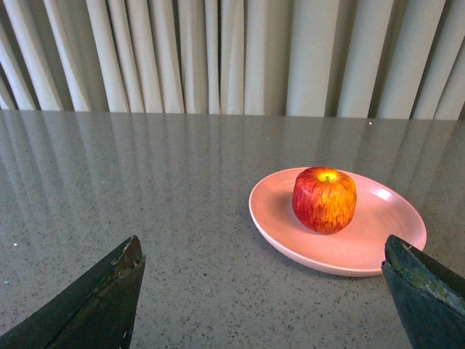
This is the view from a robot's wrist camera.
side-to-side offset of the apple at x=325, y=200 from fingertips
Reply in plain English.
The left-right offset of the apple at x=325, y=200 with respect to the end effector is 8.6 centimetres to the right.
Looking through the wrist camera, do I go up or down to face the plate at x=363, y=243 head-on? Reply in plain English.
To aim directly at the plate at x=363, y=243, the end effector must shift, in its own camera frame, down.
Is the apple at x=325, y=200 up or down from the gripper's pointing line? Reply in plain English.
In the gripper's own frame, pointing straight at the apple at x=325, y=200 requires the gripper to move down.
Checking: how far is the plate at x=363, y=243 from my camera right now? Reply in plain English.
From where the picture was taken, the plate at x=363, y=243 is about 31.9 centimetres away.
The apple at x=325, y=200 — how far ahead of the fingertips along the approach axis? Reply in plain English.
Along where the gripper points, the separation between its tips and the apple at x=325, y=200 is 16.8 centimetres.
